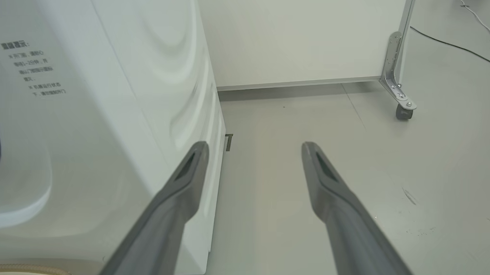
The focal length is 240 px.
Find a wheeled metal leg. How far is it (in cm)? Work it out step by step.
Location: (406, 107)
Edge pixels: (388, 43), (402, 119)
Size in the image = √((402 - 388)² + (119 - 43)²) = 77 px
True size ≈ 25.8 cm
Depth = focal length · true size / size in the image = 240 · 25.8 / 77 = 80.4 cm
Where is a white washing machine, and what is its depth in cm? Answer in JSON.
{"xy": [73, 72], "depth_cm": 18.2}
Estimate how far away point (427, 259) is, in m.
0.46
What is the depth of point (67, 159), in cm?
24.2
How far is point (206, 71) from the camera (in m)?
0.62
